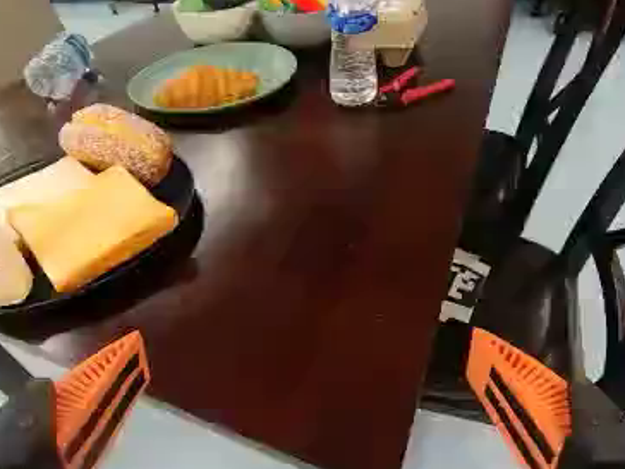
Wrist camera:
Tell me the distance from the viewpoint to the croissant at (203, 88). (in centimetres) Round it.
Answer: 56 centimetres
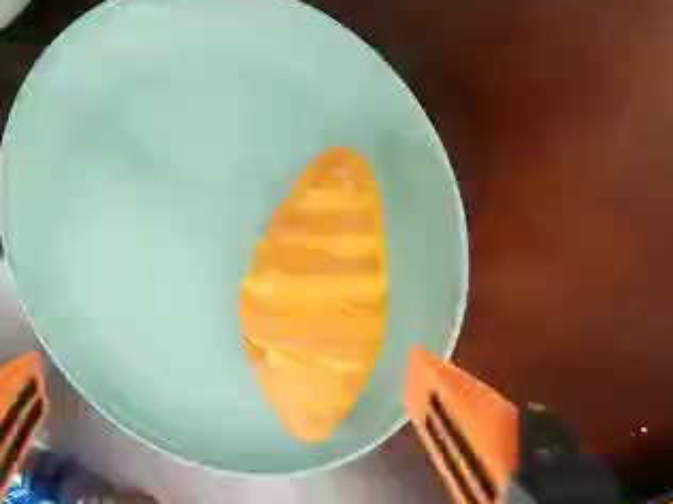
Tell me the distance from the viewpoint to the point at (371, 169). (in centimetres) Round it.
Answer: 23 centimetres
